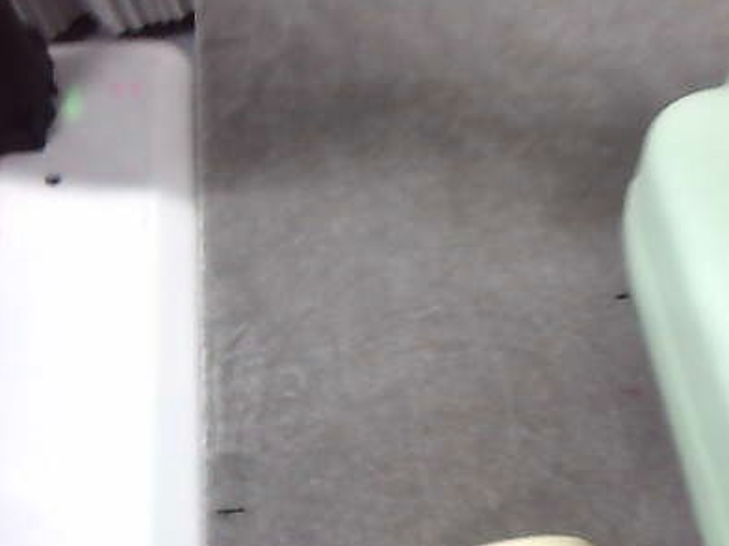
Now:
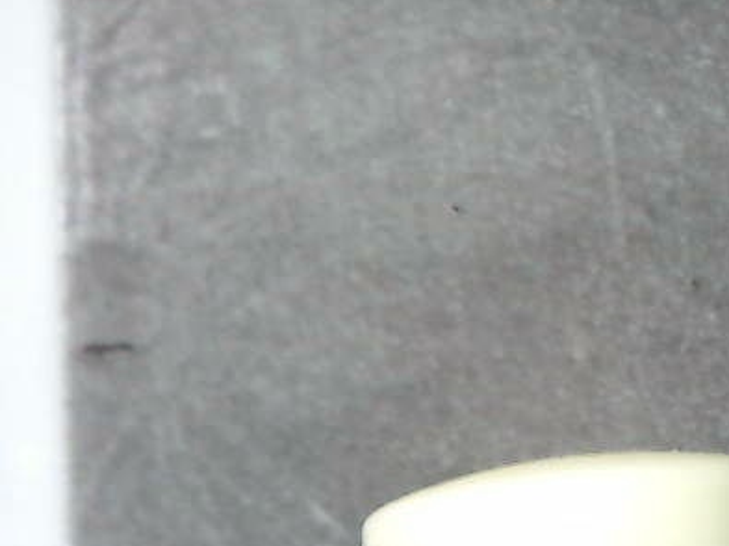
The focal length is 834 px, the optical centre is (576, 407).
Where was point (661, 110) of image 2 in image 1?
[536, 376]
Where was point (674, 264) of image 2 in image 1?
[544, 456]
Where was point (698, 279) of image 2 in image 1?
[557, 463]
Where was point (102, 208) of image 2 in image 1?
[229, 436]
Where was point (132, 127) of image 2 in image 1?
[246, 392]
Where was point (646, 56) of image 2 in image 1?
[528, 348]
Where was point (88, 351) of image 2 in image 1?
[219, 513]
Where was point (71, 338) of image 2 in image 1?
[209, 507]
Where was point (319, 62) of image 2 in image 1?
[350, 355]
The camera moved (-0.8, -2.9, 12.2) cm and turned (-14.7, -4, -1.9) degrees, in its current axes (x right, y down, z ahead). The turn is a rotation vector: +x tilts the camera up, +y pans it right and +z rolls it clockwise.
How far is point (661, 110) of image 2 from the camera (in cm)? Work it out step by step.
Same point in image 1: (536, 376)
Lens distortion: small
With the camera's turn undone = (536, 376) rotated by (14.7, 4, 1.9) degrees = (599, 154)
Shift in x = 599 - 661 = -62 px
Pixels from centre = 599 - 576 = 23 px
Depth = (focal length * move right - pixels from centre * move ahead) / shift = (834 * (-0.8) - 23 * 12.2) / (-62) = (-667.2 - 280.6) / (-62) = -947.8 / (-62) = 15.3 cm
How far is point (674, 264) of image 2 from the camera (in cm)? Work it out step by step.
Same point in image 1: (544, 456)
Lens distortion: small
With the camera's turn undone = (544, 456) rotated by (14.7, 4, 1.9) degrees = (604, 240)
Shift in x = 604 - 674 = -70 px
Pixels from centre = 604 - 576 = 28 px
Depth = (focal length * move right - pixels from centre * move ahead) / shift = (834 * (-0.8) - 28 * 12.2) / (-70) = (-667.2 - 341.6) / (-70) = -1008.8 / (-70) = 14.4 cm
